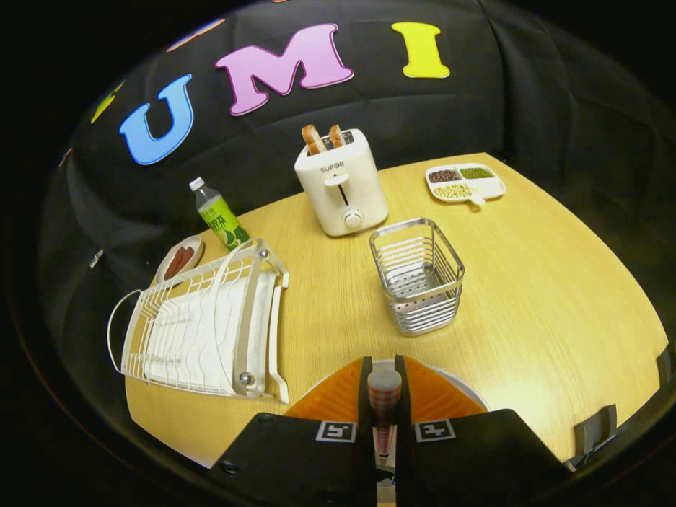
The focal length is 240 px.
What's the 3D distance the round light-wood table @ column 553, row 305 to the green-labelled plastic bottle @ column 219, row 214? 59.4 cm
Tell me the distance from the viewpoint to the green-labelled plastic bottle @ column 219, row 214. 44.6 cm
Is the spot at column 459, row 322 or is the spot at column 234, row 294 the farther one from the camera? The spot at column 234, row 294
